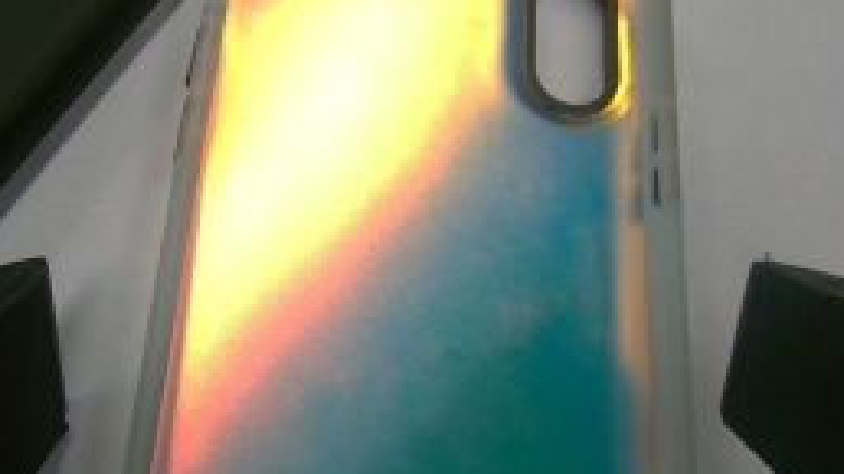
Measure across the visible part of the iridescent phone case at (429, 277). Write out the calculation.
Actual size ≈ 8.2 cm
Edges: (155, 277), (685, 277)
Size in the image = 685 - 155 = 530 px
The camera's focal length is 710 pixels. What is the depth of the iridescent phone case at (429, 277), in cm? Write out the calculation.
Depth = focal length * actual size / size in the image = 710 * 8.2 / 530 = 11.0 cm
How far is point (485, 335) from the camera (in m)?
0.11
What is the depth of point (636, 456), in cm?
10.3
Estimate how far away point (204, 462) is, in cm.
9.7
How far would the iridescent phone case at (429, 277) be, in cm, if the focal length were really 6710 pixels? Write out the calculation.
Depth = focal length * actual size / size in the image = 6710 * 8.2 / 530 = 103.8 cm
